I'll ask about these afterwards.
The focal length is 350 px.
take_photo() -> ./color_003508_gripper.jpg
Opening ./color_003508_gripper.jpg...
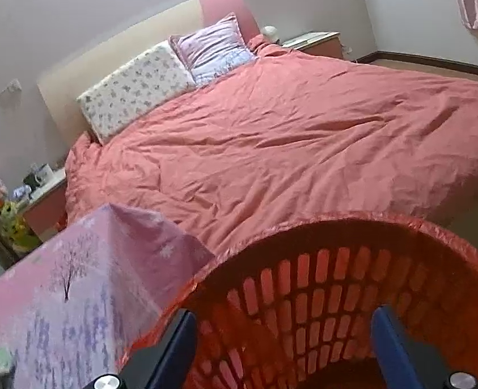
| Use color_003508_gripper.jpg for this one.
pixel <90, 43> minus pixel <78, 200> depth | 0.63 m |
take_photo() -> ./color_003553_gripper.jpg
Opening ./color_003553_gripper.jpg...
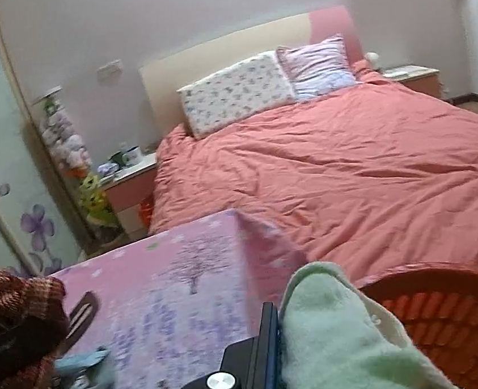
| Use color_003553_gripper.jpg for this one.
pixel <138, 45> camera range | 2.20 m |
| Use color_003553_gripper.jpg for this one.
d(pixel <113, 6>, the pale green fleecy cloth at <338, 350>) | 2.57 m |
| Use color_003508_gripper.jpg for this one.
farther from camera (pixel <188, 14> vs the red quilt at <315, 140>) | pixel <188, 14> |
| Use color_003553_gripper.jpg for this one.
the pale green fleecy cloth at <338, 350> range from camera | 0.08 m |
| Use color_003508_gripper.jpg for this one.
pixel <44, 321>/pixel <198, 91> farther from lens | pixel <198, 91> |
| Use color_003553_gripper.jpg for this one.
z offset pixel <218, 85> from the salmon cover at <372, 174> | 1.08 m |
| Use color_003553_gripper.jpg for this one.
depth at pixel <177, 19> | 2.17 m |
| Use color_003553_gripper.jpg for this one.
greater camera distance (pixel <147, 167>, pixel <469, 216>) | pixel <147, 167> |
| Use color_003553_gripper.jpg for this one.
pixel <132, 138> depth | 2.43 m |
